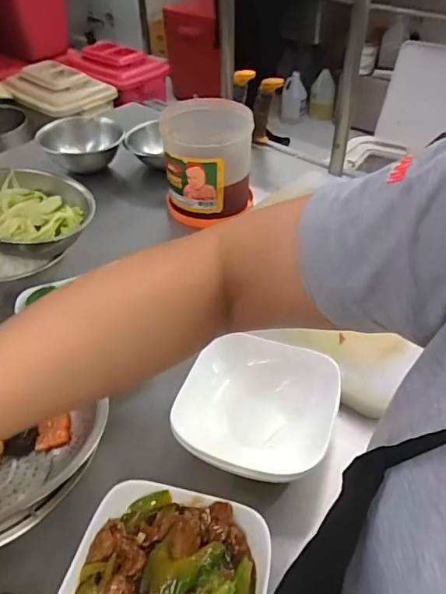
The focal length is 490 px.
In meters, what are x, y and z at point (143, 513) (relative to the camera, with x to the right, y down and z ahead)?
(-0.067, 0.185, 0.410)

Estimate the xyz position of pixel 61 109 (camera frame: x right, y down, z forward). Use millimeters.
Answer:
(-605, -703, 1857)

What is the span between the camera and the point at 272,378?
47.9cm

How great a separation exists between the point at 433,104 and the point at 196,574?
1.139m

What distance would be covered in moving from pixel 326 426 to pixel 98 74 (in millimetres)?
1929

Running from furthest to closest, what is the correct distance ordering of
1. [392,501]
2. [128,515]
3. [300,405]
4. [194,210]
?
[194,210] → [300,405] → [128,515] → [392,501]

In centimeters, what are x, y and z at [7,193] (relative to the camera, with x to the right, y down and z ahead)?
(-27.0, -12.9, 62.0)

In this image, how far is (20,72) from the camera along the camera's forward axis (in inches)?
75.49

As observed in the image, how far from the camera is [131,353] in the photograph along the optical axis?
273mm

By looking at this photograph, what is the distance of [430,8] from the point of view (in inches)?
85.68

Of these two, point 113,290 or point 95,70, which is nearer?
point 113,290

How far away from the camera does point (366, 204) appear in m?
0.240

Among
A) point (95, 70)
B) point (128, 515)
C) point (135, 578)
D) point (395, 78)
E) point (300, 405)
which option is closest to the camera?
point (135, 578)

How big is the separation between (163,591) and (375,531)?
0.672ft

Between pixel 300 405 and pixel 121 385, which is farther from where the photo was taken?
pixel 300 405

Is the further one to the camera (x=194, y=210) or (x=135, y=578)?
(x=194, y=210)

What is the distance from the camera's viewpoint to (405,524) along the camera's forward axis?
0.657ft

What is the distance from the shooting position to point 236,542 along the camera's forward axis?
1.283 feet

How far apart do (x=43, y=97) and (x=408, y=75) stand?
1371mm

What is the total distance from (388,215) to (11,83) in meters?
2.017

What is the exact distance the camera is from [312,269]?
249 millimetres

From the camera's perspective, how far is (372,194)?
240 mm
